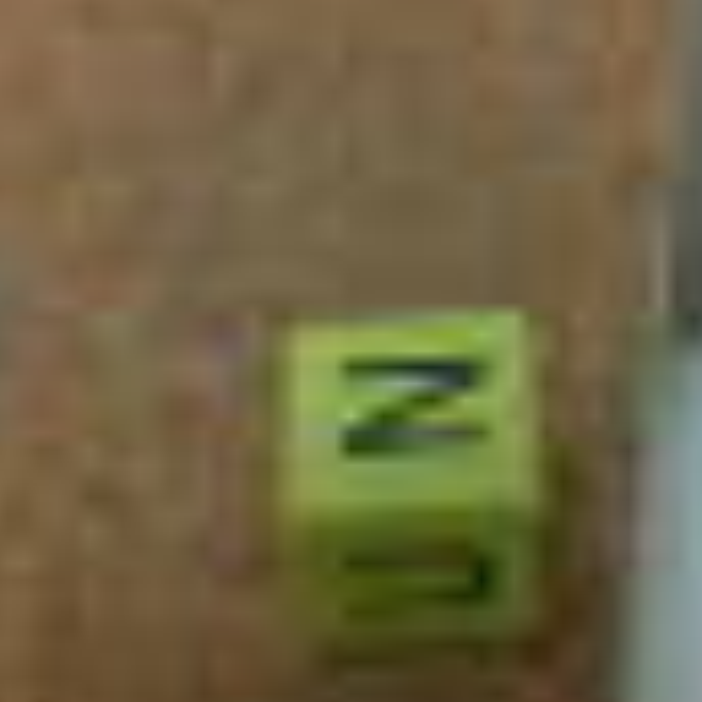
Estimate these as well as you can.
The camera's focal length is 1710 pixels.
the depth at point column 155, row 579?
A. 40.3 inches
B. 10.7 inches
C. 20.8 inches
B.
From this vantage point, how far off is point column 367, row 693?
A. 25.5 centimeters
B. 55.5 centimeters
A.
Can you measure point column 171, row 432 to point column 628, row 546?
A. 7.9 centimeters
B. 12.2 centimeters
A.
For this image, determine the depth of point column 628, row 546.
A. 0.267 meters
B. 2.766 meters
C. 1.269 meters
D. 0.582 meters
A.
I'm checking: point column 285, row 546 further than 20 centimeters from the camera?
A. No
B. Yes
B.
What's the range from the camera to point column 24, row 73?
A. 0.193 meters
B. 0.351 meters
B.
